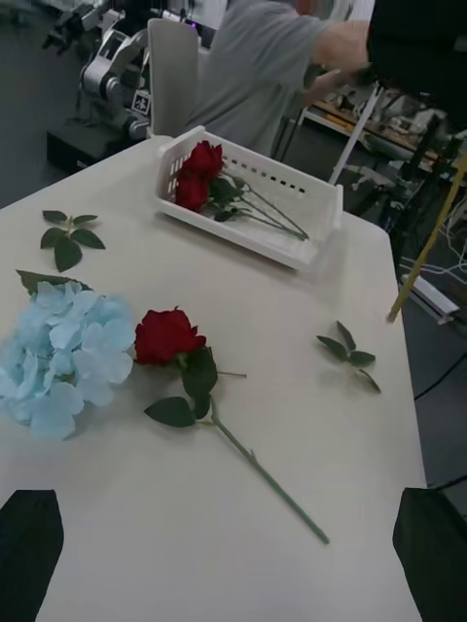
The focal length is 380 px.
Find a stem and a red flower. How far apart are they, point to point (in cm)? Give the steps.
Stem: pixel (250, 457), depth ≈ 42.3 cm
Red flower: pixel (156, 337), depth ≈ 45.9 cm
Difference across the image ≈ 17.2 cm
Depth difference = 45.9 − 42.3 = 3.6 cm
Distance = √(difference across the image² + depth difference²) = √(17.2² + 3.6²) = 17.6 cm
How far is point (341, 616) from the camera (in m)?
0.337
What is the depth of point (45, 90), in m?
3.173
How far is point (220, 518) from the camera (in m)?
0.368
